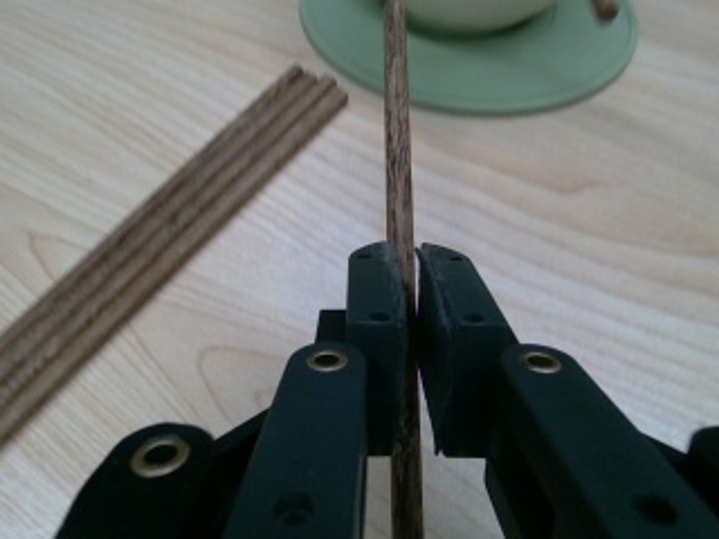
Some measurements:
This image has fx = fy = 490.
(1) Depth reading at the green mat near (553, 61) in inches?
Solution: 8.2 inches or so.
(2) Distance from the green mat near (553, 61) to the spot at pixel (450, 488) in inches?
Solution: They're about 7.1 inches apart.
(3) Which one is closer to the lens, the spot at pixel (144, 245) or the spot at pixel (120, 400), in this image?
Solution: Closer: the spot at pixel (120, 400)
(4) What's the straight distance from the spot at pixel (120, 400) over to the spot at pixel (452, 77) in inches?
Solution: roughly 6.8 inches
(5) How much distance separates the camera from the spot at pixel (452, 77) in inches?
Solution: Maybe 8.0 inches.
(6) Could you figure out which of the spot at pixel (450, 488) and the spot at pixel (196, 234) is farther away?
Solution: The spot at pixel (196, 234) is deeper.
